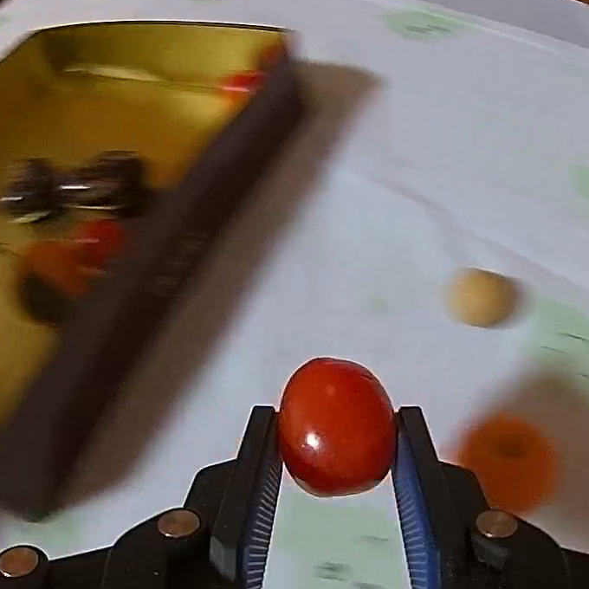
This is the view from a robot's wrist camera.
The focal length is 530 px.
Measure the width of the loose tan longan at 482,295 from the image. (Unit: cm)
Just about 2.3 cm.

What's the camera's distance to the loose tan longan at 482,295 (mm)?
About 207 mm from the camera.

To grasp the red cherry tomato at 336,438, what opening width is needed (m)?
About 0.026 m across.

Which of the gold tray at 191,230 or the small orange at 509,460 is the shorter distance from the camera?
The small orange is nearer the lens.

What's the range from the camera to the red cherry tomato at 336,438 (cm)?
The camera is 10.6 cm from the red cherry tomato at 336,438.

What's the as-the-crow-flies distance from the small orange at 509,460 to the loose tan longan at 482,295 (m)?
Close to 0.072 m.

